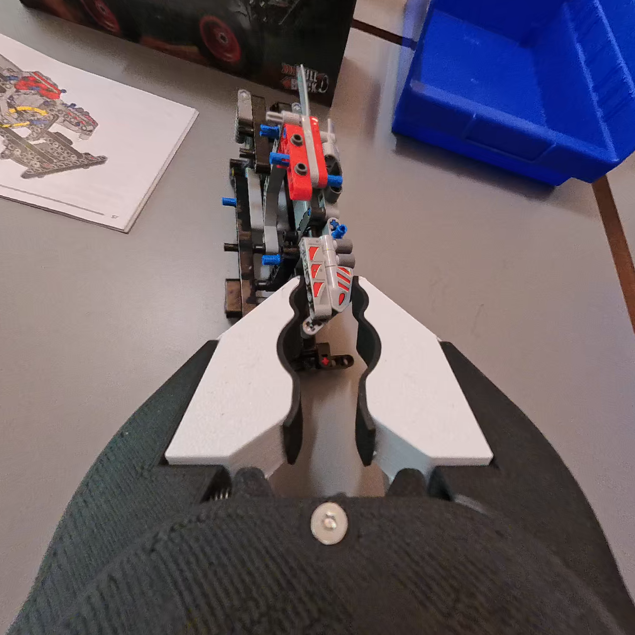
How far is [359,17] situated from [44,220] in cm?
40.0

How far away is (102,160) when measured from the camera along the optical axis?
220 millimetres

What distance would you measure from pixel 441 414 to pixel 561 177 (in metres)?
0.349

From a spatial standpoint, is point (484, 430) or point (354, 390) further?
point (354, 390)

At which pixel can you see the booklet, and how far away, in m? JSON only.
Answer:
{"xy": [59, 129], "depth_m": 0.222}

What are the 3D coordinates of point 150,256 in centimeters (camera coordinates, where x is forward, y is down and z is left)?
(20.2, -3.9, 10.7)

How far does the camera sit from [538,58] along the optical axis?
0.388 meters

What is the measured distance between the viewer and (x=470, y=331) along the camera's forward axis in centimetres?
22.9

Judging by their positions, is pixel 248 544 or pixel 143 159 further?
pixel 143 159

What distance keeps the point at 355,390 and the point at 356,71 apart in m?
0.326

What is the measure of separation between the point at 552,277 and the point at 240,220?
0.267 meters

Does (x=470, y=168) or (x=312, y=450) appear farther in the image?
(x=470, y=168)

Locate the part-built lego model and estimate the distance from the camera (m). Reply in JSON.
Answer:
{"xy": [299, 176], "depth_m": 0.134}

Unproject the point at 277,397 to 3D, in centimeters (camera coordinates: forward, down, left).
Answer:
(7.7, 1.9, 1.0)

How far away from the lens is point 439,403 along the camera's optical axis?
74 mm

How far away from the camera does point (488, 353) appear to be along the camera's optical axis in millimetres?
225

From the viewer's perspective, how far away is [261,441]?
0.068m

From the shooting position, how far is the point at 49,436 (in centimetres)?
16.1

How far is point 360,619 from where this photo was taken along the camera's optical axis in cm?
4.2
